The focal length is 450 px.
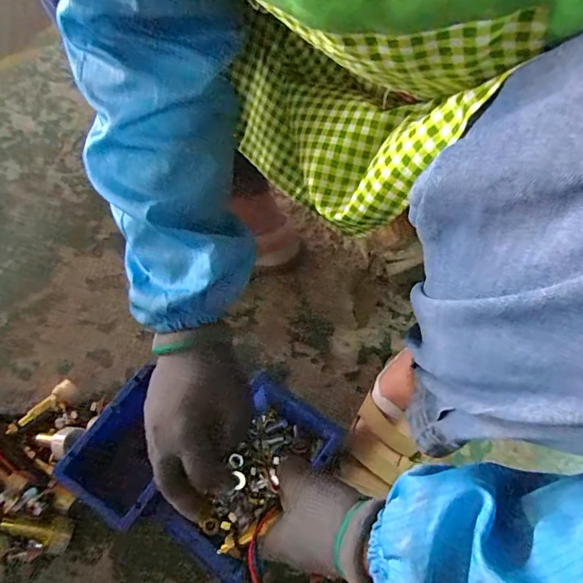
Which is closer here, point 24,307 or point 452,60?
point 452,60

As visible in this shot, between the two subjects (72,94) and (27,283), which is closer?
(27,283)

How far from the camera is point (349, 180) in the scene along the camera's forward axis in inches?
12.03

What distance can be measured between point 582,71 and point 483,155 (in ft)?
0.115

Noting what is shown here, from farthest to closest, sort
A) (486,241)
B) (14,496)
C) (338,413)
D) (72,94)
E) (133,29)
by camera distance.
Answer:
(72,94) → (338,413) → (14,496) → (133,29) → (486,241)

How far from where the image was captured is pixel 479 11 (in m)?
0.161

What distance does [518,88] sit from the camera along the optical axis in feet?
0.568

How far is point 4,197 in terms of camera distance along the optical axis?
2.463 ft

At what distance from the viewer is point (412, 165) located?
0.233 metres

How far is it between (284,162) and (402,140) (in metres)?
0.195

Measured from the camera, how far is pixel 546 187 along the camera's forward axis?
5.24 inches

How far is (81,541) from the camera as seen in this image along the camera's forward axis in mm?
455

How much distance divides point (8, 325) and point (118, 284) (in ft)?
0.502

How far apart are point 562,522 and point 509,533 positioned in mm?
26

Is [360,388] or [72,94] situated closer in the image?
[360,388]

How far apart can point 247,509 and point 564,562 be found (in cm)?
31.8

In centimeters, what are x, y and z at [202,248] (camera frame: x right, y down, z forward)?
(-6.5, -3.1, 32.9)

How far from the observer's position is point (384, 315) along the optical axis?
62.2 cm

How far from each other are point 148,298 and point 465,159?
0.248m

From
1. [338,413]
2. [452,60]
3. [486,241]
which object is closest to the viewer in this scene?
[486,241]

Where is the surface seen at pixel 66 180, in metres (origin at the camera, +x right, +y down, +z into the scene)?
(-0.386, -0.190, 0.779)

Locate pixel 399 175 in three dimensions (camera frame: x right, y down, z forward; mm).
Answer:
(57, -61, 241)

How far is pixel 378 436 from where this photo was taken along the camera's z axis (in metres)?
0.460
